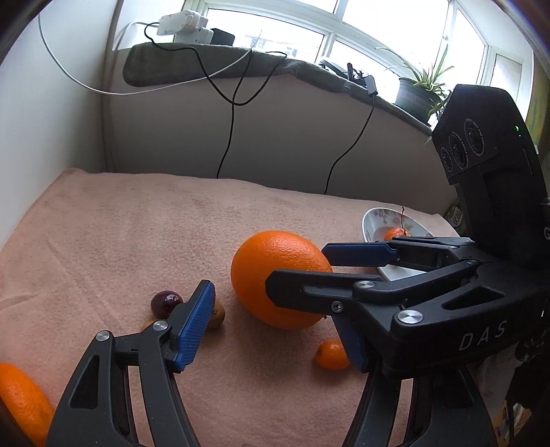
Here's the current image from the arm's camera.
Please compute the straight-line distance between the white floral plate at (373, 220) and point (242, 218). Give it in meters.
About 0.165 meters
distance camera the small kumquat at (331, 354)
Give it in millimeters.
About 122 millimeters
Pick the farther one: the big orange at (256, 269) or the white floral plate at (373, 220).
The white floral plate
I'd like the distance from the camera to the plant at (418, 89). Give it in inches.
About 14.9 inches
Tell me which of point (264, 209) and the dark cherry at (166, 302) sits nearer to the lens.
The dark cherry at (166, 302)
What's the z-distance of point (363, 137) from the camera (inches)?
About 15.9 inches
